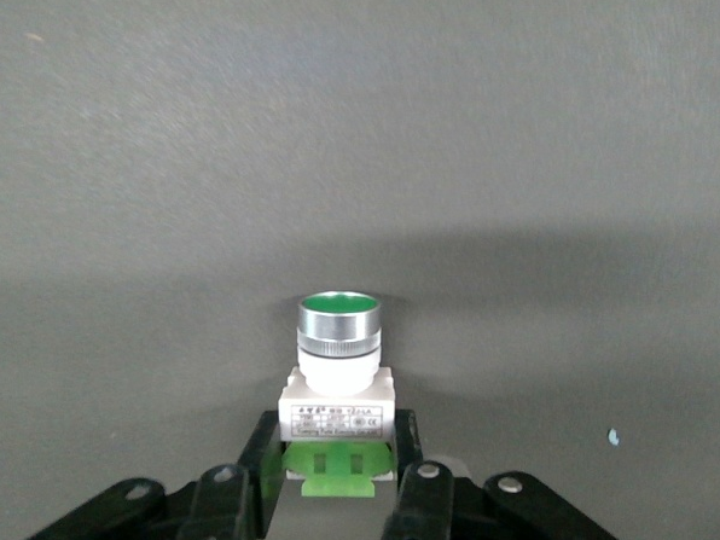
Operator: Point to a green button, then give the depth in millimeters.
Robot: column 337, row 348, 148 millimeters
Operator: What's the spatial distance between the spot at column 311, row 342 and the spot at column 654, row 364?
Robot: roughly 130 millimeters
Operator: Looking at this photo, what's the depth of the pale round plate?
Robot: not in the image
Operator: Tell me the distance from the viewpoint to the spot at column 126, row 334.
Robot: roughly 175 millimeters
